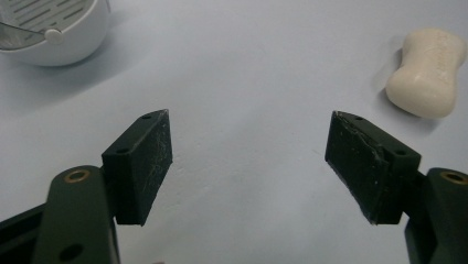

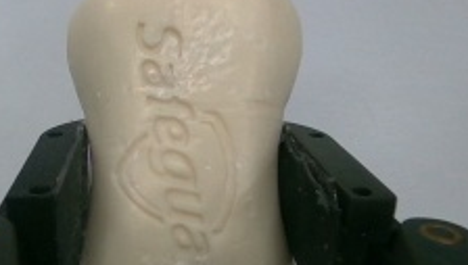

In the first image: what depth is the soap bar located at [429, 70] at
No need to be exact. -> Its depth is about 19 centimetres.
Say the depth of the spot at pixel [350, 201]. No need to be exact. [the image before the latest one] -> That's 17 centimetres.
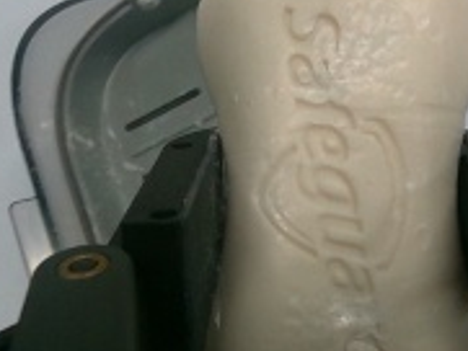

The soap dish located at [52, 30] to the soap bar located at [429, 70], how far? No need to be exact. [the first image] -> Somewhere around 28 centimetres.
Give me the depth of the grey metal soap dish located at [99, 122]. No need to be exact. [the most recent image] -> Around 17 centimetres.
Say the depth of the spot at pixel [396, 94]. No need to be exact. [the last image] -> 9 centimetres from the camera.
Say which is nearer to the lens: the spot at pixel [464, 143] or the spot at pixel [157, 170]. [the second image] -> The spot at pixel [157, 170], it seems.
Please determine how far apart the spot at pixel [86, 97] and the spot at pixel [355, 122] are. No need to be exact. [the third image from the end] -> I get 19 centimetres.
